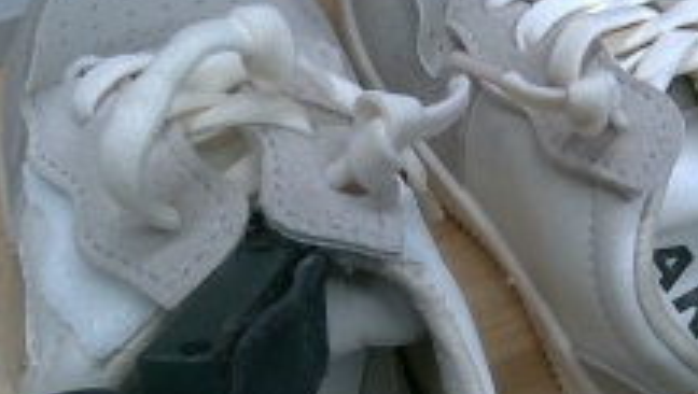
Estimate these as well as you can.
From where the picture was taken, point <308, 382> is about 3.5 in away.
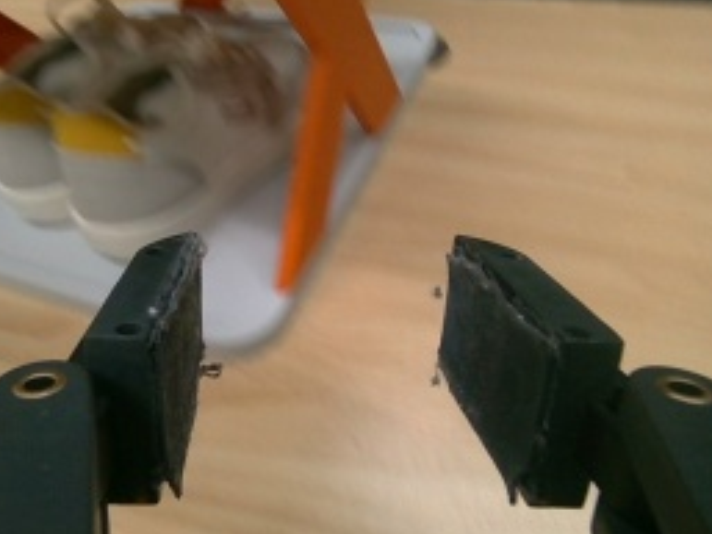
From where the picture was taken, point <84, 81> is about 9.0 in away.
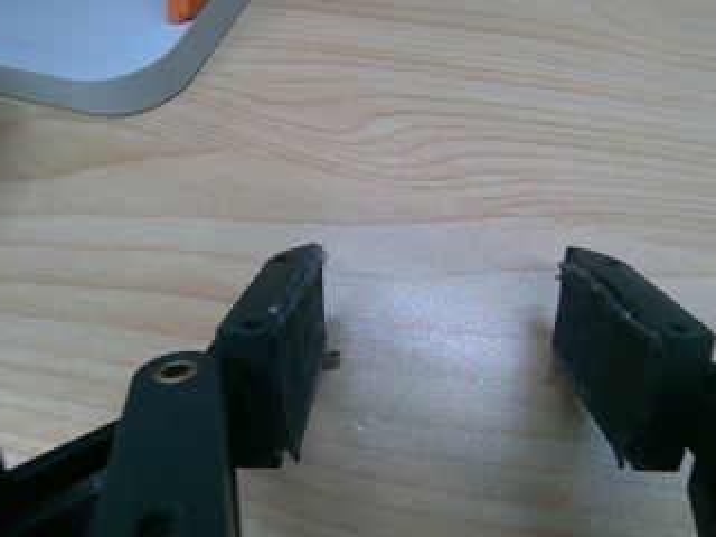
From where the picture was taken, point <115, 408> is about 4.1 in away.
